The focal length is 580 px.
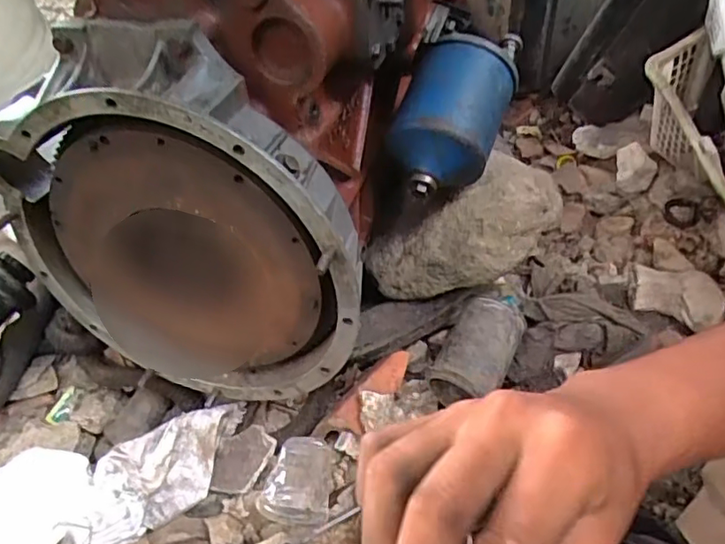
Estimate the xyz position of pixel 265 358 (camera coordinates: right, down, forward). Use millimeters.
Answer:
(-101, 91, 606)

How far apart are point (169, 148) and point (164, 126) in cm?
2.1

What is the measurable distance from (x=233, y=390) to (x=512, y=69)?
45.0 centimetres

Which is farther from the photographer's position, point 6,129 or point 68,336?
point 68,336

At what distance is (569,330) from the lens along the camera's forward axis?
26.52 inches

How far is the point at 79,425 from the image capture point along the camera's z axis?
2.222 ft

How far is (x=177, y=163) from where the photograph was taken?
461 millimetres

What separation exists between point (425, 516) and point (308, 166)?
13.13 inches

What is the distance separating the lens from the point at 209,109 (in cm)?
42.0

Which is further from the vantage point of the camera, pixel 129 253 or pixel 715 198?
pixel 715 198

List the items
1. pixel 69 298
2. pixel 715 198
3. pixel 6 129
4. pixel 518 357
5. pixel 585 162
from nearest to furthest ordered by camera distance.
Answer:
pixel 6 129 < pixel 69 298 < pixel 518 357 < pixel 715 198 < pixel 585 162

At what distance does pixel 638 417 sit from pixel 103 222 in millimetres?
457

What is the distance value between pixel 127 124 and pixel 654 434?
1.353 ft

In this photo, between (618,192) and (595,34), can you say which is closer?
(595,34)

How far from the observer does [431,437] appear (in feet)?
0.692

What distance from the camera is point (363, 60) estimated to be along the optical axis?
510 mm

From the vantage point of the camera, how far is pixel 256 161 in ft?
1.401

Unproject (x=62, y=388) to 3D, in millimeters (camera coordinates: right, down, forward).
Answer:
(-387, 150, 742)

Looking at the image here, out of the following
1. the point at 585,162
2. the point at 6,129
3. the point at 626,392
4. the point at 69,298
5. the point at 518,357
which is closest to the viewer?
the point at 626,392

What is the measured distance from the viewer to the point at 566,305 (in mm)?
684

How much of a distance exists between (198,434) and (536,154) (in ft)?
2.129

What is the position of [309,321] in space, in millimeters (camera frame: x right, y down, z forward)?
(-50, 46, 542)

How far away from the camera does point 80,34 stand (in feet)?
1.513
